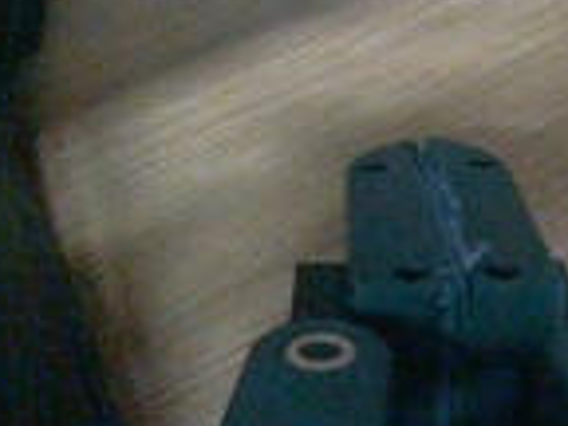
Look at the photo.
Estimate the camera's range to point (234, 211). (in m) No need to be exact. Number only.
0.12

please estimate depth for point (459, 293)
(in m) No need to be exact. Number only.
0.07

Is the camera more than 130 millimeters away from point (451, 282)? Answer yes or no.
no

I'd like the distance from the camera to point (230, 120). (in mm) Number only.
126

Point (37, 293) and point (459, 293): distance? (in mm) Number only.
54

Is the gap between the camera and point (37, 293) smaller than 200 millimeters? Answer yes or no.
yes

